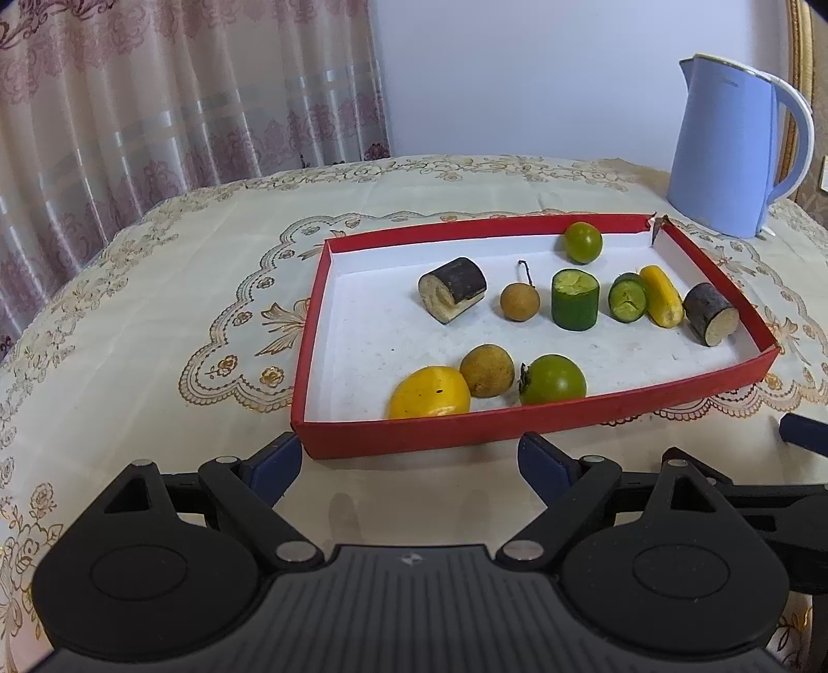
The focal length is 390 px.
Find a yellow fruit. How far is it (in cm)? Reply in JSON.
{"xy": [432, 391], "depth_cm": 19.4}
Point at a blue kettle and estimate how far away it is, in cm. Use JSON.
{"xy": [723, 176], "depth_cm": 33.0}
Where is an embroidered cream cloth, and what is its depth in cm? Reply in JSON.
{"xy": [165, 356], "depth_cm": 27.6}
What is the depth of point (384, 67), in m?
1.07
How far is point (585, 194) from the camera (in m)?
0.44
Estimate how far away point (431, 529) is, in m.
0.17
